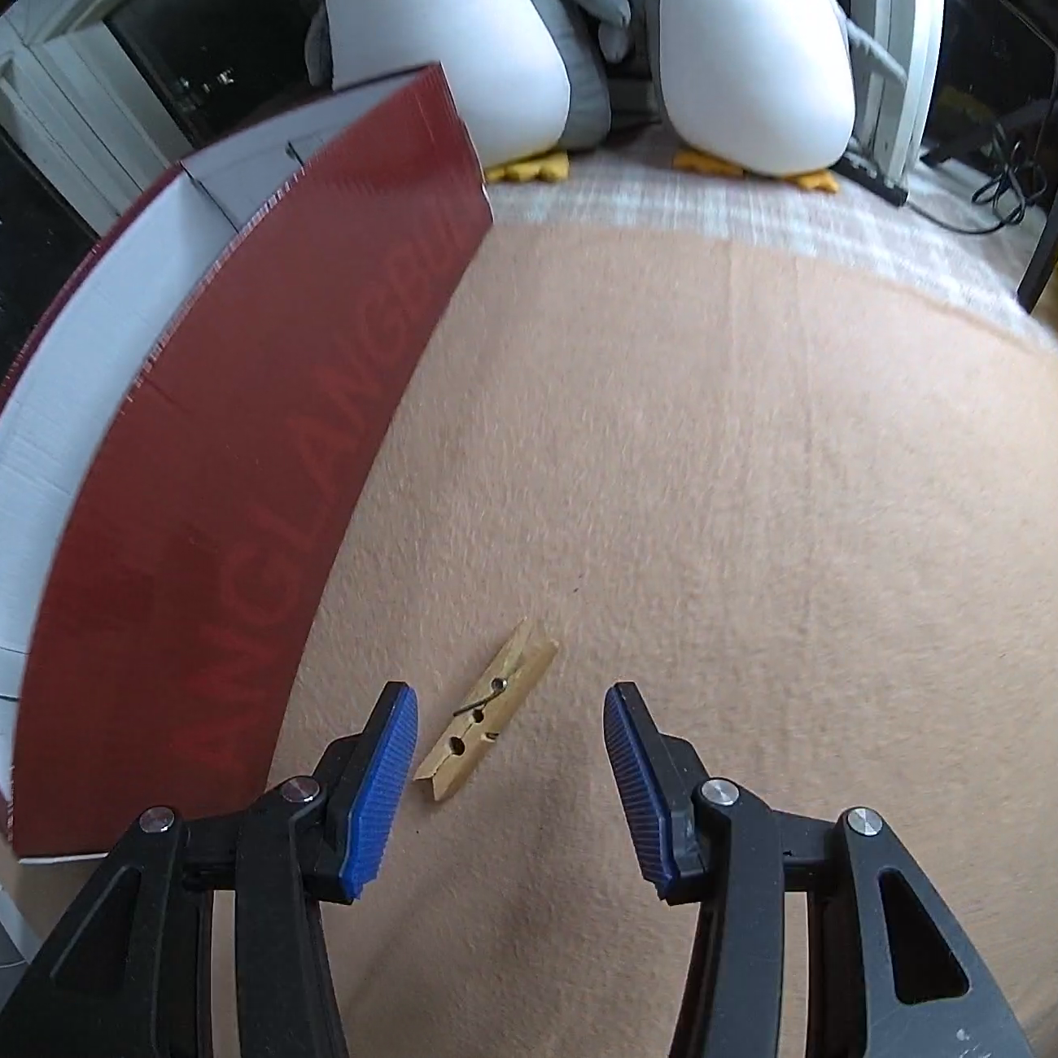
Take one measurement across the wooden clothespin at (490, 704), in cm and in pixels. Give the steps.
Actual size ≈ 5.8 cm
Opposite edges: (429, 788), (542, 634)
Size in pixels = √((542 - 429)² + (788 - 634)²) = 191 px
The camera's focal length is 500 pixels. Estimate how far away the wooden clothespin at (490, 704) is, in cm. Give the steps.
Distance = focal length · actual size / size in pixels = 500 · 5.8 / 191 = 15.2 cm
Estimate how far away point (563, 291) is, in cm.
20.0
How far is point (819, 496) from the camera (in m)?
0.15
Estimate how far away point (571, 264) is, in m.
0.20
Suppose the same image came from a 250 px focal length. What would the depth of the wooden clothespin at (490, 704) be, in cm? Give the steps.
Distance = focal length · actual size / size in pixels = 250 · 5.8 / 191 = 7.6 cm
